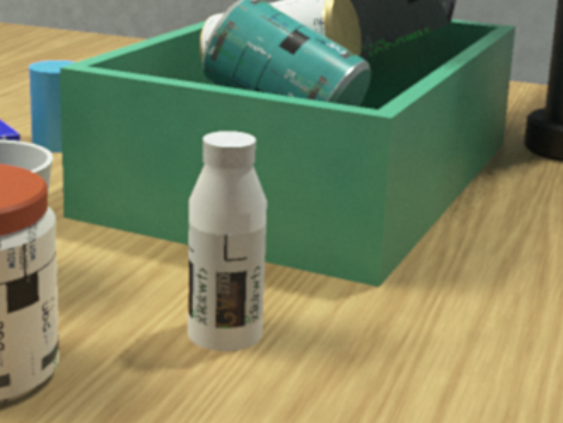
**the depth at the can at x=280, y=57?
A. 0.736 m
B. 2.571 m
C. 1.375 m**
A

**the depth at the point at x=19, y=58?
A. 0.689 m
B. 1.306 m**
B

**the depth at the point at x=96, y=178?
A. 0.479 m
B. 0.776 m**
B

**the depth at the point at x=45, y=123?
A. 0.460 m
B. 0.941 m**
B

**the depth at the point at x=289, y=179?
A. 0.707 m
B. 1.493 m
C. 0.159 m
D. 0.335 m**
A

